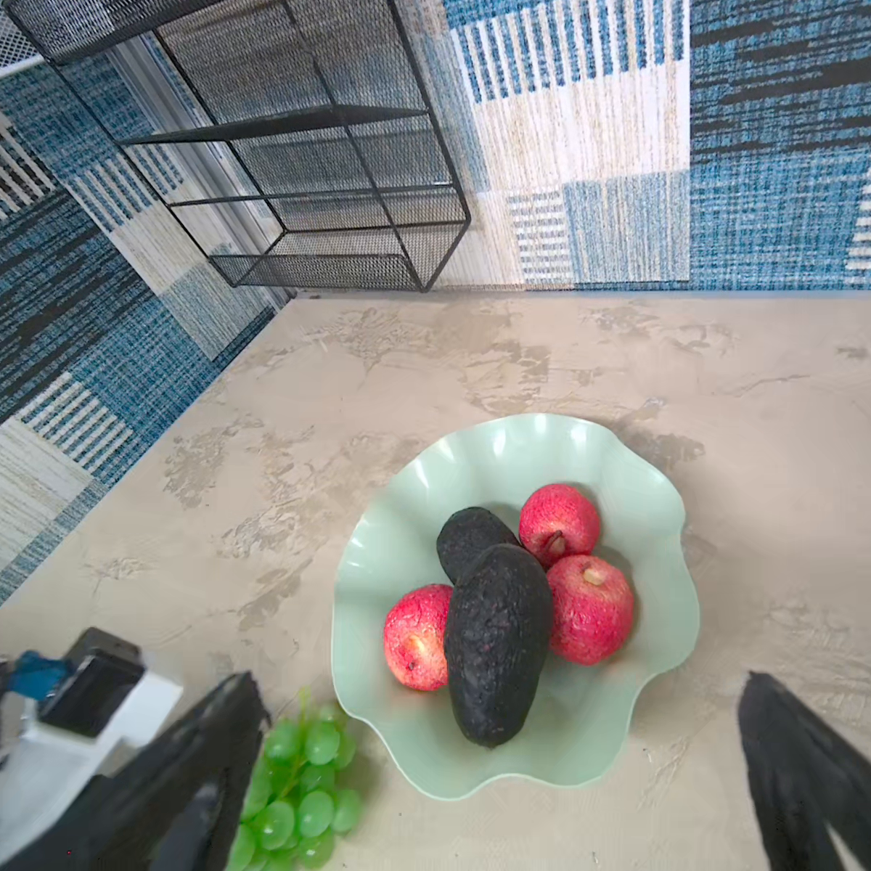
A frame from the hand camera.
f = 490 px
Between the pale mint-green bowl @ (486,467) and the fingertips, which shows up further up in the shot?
the pale mint-green bowl @ (486,467)

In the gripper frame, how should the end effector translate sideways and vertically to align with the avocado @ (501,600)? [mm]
right: 3mm and down: 95mm

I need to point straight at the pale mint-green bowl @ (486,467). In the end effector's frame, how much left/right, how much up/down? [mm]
left: 7mm and down: 108mm

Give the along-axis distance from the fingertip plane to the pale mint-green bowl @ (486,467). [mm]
266mm

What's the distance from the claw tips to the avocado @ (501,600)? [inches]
6.1in

